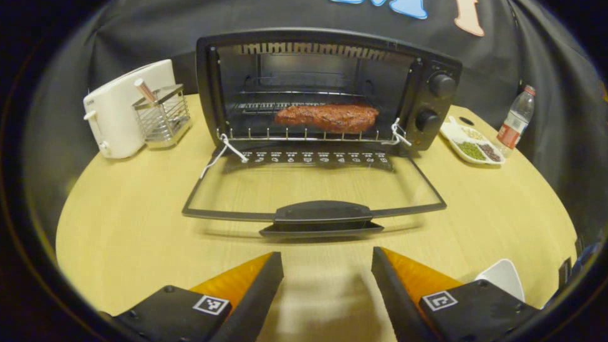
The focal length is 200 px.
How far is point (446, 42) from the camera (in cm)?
49.1
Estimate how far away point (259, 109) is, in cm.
32.9
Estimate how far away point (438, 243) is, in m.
0.193
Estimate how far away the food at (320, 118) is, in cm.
25.0
